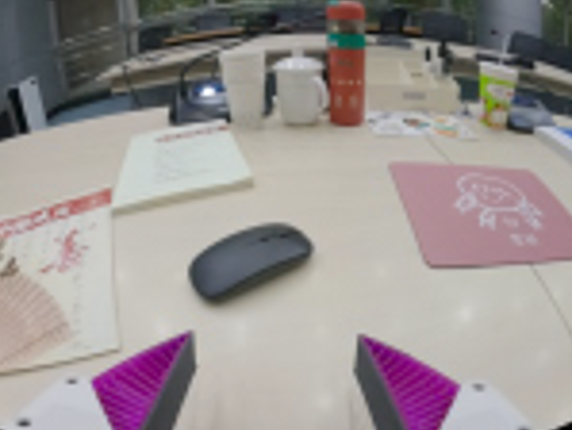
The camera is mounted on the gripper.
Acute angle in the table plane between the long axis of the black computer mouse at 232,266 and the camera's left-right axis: 30°
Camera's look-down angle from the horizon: 35°
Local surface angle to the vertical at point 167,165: 88°
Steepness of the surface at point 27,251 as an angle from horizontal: 0°
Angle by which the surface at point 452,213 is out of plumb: 89°
